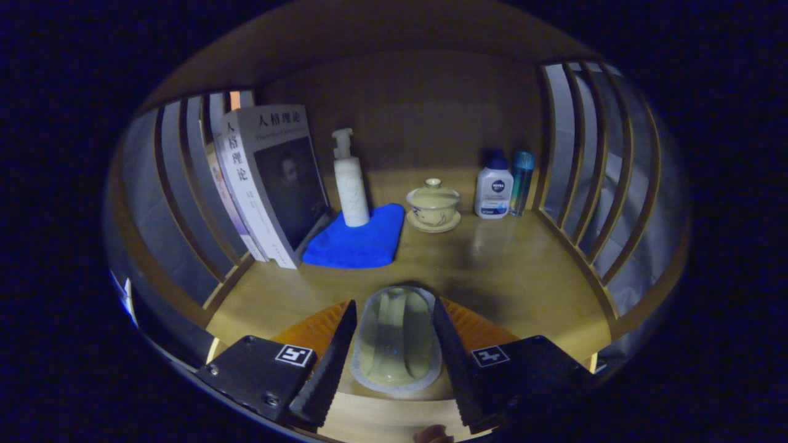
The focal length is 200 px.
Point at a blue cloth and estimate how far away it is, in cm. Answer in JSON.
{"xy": [351, 248], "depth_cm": 26.6}
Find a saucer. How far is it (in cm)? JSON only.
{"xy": [433, 229], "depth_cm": 29.1}
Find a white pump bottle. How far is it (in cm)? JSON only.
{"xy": [346, 163], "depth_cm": 28.6}
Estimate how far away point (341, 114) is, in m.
0.267
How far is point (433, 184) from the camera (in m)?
0.287
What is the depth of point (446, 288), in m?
0.207
